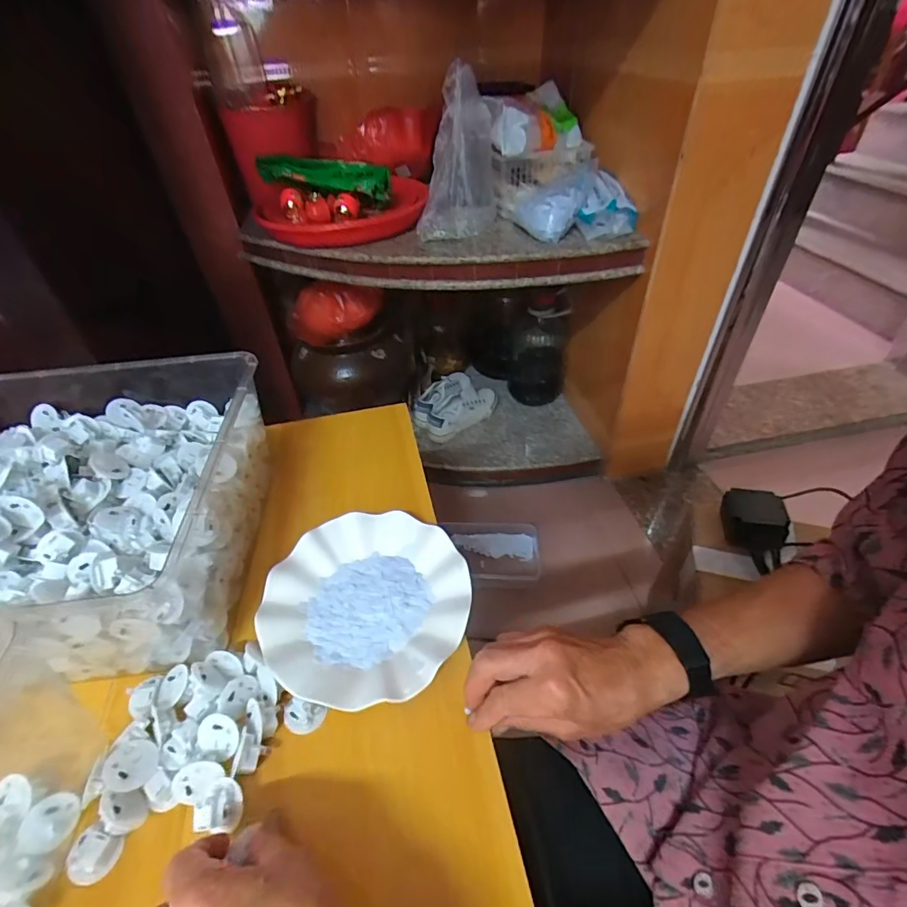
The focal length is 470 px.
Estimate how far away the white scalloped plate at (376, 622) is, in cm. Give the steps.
Edge pixels: (255, 614), (469, 613)
Physical span ≈ 19.5 cm
Span in the image = sqrt((469 - 255)^2 + (614 - 613)^2) = 214 px
Depth = focal length * physical span / span in the image = 470 * 19.5 / 214 = 42.8 cm
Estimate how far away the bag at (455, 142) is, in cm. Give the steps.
Edge pixels: (468, 64), (433, 241)
Physical span ≈ 33.0 cm
Span in the image = sqrt((468 - 433)^2 + (241 - 64)^2) = 180 px
Depth = focal length * physical span / span in the image = 470 * 33.0 / 180 = 86.2 cm
